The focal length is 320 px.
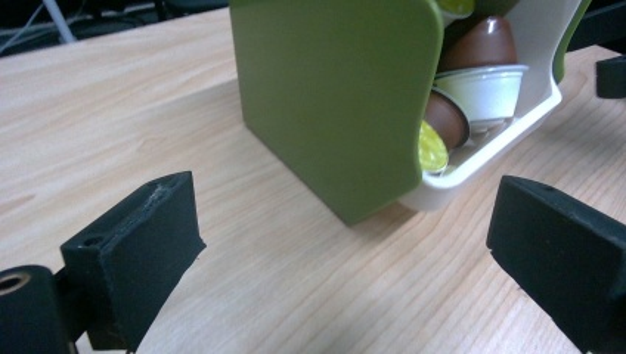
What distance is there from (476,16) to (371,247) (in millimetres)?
150

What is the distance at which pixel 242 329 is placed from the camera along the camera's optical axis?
149 mm

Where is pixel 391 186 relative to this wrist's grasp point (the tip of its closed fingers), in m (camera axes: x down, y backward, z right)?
(-0.003, -0.027, 0.025)

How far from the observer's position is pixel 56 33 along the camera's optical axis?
1495 millimetres

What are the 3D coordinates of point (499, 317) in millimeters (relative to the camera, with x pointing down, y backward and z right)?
(71, -159, 94)

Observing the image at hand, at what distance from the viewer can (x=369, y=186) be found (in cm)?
15.4

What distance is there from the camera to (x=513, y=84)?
182mm

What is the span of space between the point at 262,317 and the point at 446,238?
0.114m

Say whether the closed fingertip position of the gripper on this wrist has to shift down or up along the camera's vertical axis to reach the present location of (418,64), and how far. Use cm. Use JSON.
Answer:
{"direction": "up", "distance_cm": 4.4}

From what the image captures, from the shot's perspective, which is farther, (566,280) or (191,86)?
(191,86)

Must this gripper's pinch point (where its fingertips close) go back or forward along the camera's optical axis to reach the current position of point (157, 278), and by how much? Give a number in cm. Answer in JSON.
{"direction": "back", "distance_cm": 4.0}

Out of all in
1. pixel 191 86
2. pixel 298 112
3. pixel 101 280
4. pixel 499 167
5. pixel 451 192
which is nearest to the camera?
pixel 101 280

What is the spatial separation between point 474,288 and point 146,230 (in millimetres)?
165

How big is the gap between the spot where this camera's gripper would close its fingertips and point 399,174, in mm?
34

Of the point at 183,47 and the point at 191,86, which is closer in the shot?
the point at 191,86

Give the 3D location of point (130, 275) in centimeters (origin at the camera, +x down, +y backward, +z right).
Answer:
(2.0, -6.5, -3.7)

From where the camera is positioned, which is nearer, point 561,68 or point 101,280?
point 101,280

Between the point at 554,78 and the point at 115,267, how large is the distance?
23.9cm

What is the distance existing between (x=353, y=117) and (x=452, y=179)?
5.0cm

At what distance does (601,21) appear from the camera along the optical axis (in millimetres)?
236

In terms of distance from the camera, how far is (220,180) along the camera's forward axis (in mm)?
210

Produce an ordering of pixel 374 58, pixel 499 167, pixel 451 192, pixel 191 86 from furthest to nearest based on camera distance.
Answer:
pixel 191 86
pixel 499 167
pixel 451 192
pixel 374 58

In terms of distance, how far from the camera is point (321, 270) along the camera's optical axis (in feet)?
0.562

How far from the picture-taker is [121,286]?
0.062 m

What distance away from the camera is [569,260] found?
0.064 m

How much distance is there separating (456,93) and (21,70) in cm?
36.1

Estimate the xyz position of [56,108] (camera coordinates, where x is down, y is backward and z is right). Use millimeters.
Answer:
(-55, -251, -203)
